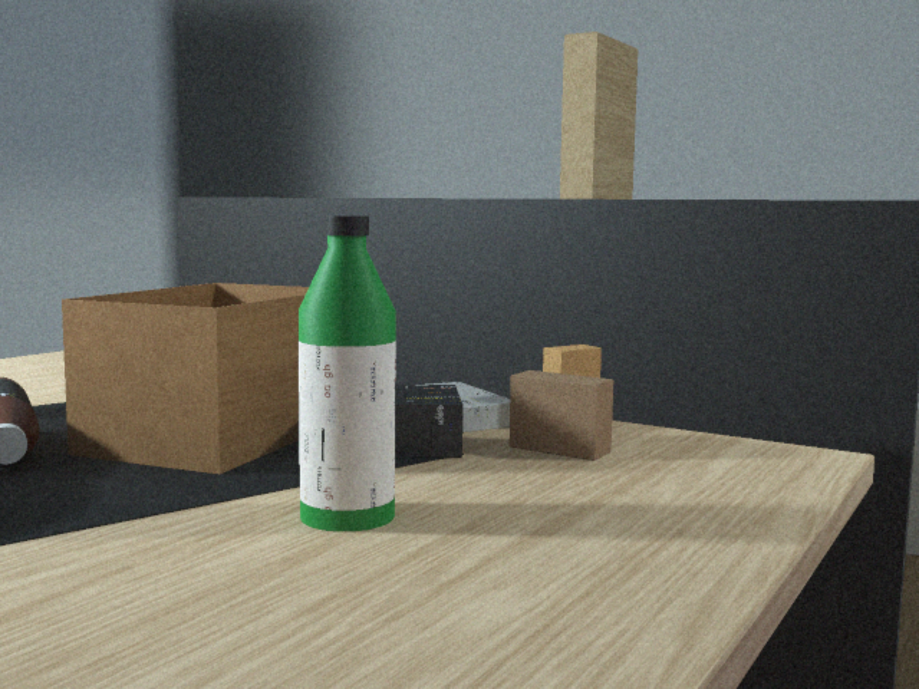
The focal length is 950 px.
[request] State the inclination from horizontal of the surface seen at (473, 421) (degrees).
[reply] 90°
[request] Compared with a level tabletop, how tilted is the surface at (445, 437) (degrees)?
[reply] 90°
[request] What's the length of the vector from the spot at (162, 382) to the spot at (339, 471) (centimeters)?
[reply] 23 cm
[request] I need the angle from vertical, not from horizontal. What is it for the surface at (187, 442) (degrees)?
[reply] 0°
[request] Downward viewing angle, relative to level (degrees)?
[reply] 8°
